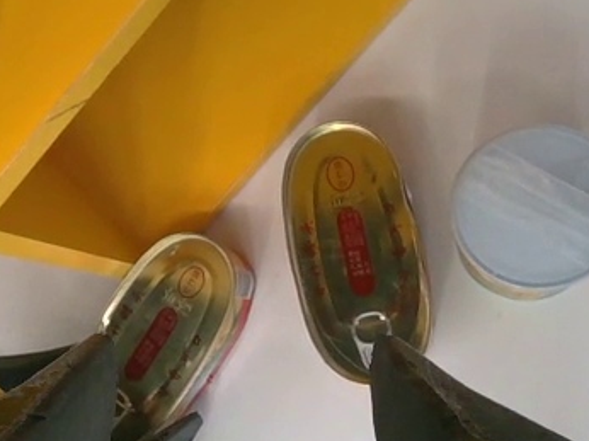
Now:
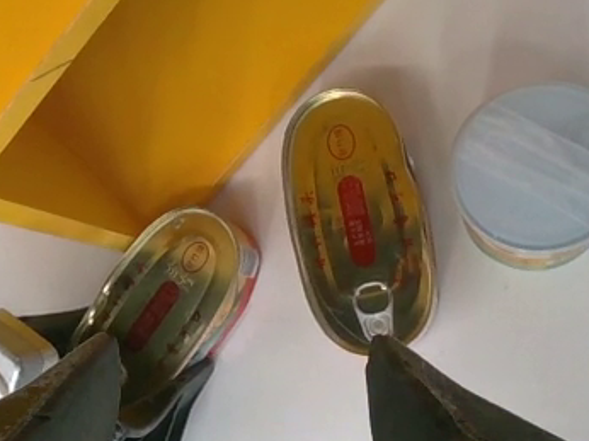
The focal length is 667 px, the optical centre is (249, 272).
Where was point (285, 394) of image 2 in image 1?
[282, 418]
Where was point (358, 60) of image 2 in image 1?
[354, 90]
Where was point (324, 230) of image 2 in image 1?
[323, 260]
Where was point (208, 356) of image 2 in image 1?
[209, 380]
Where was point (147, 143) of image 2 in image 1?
[144, 169]
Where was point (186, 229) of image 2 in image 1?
[182, 254]
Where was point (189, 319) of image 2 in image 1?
[189, 343]
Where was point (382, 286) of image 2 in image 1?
[380, 316]
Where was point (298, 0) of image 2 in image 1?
[296, 31]
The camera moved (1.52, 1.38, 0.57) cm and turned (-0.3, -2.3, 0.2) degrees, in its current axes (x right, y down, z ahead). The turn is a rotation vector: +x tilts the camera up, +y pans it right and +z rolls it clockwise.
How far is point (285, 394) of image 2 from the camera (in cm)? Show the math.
Match in image 1: (282, 418)
Lens distortion: small
Corrected for the turn = (282, 418) rotated by (0.3, 2.3, -0.2) degrees = (309, 415)
Shift in x = 309 - 285 = 24 px
Pixels from centre = 309 - 249 = 60 px
Depth = (focal length * move right - pixels from centre * move ahead) / shift = (667 * 1.52 - 60 * 0.57) / 24 = (1013.84 - 34.2) / 24 = 979.64 / 24 = 40.8 cm
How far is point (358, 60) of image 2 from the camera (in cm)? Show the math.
Match in image 1: (354, 90)
Lens distortion: small
Corrected for the turn = (354, 90) rotated by (0.3, 2.3, -0.2) degrees = (381, 85)
Shift in y = 85 - 60 = 25 px
Pixels from centre = 85 - 272 = -187 px
Depth = (focal length * move down - pixels from centre * move ahead) / shift = (667 * 1.38 - (-187) * 0.57) / 25 = (920.46 - (-106.59)) / 25 = 1027.05 / 25 = 41.1 cm
